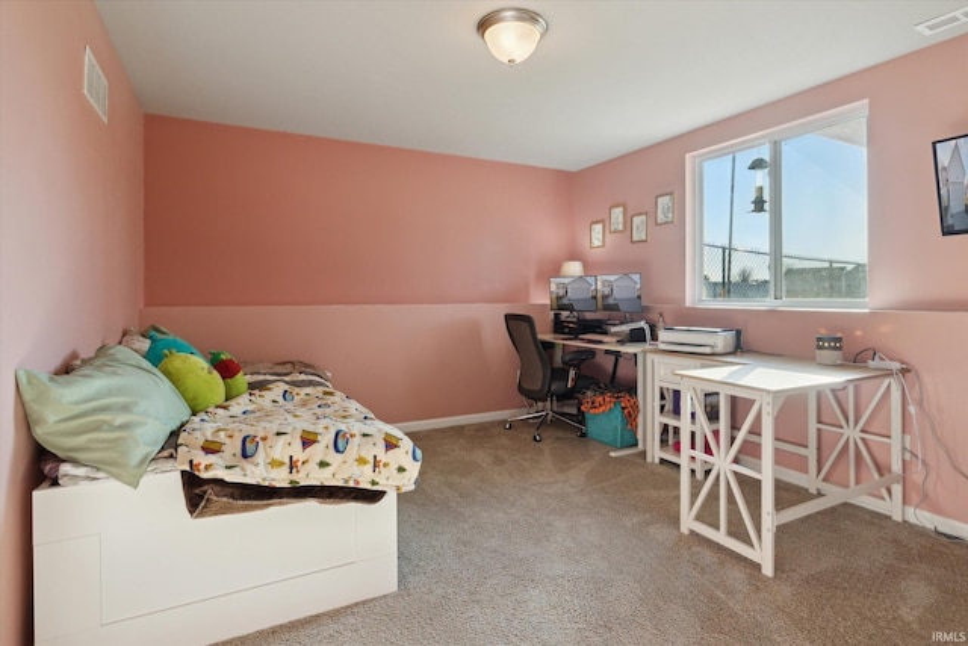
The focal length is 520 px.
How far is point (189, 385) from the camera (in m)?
2.260
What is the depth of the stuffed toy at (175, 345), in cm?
260.4
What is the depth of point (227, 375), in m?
2.689
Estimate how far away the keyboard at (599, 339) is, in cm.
416.0
